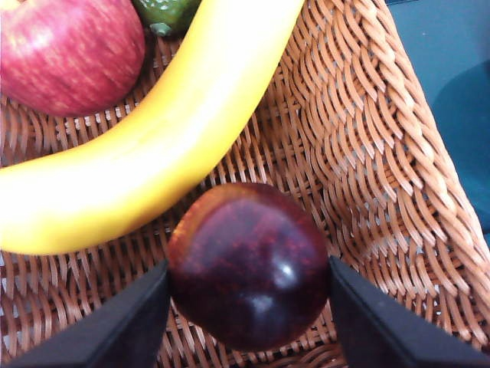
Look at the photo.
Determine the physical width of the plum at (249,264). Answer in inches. 2.1 in.
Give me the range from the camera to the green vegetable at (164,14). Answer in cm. 15.8 cm.
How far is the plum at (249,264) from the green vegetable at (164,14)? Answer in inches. 4.8 in.
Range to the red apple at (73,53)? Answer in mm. 129 mm.
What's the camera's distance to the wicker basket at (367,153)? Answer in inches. 5.9 in.
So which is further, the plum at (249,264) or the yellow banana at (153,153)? The yellow banana.
